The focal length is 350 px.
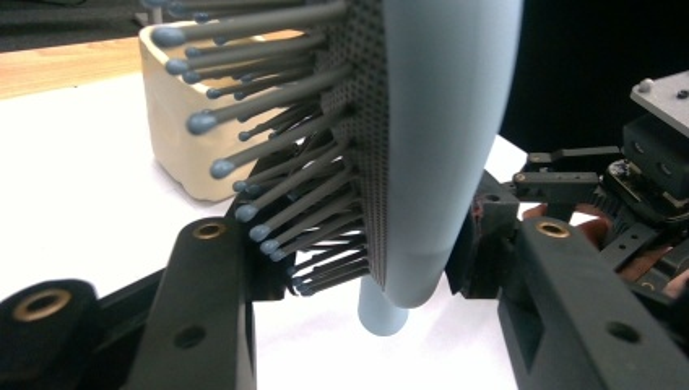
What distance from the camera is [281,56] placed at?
0.06m

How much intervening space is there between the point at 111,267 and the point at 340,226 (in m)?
0.21

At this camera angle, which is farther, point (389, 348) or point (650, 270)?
point (389, 348)

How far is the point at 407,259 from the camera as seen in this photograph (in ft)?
0.26

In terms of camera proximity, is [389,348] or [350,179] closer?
[350,179]

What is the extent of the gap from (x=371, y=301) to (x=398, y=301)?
4.8cm

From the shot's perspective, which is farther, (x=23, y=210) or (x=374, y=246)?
(x=23, y=210)

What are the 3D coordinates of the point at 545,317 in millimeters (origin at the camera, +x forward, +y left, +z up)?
(62, -36, -22)

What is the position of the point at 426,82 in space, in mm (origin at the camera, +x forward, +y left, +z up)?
(48, -11, 15)

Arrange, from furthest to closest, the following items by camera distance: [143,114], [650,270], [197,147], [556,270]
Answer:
[143,114] > [197,147] > [650,270] > [556,270]

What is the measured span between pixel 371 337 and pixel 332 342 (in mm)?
30

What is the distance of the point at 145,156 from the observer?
293mm

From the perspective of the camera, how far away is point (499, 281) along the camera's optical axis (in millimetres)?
87

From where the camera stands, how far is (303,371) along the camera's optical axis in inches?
8.69

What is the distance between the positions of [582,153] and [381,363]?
195 millimetres

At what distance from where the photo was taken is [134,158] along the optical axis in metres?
0.29

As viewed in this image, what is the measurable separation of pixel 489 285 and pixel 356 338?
0.18 meters

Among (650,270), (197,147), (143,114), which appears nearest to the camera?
(650,270)

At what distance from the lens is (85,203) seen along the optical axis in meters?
0.25

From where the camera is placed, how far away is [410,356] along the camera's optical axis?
0.25m

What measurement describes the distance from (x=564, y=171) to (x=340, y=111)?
231 mm

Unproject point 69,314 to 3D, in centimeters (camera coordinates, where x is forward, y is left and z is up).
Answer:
(5.7, 4.5, -2.0)

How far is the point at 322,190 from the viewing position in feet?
0.25
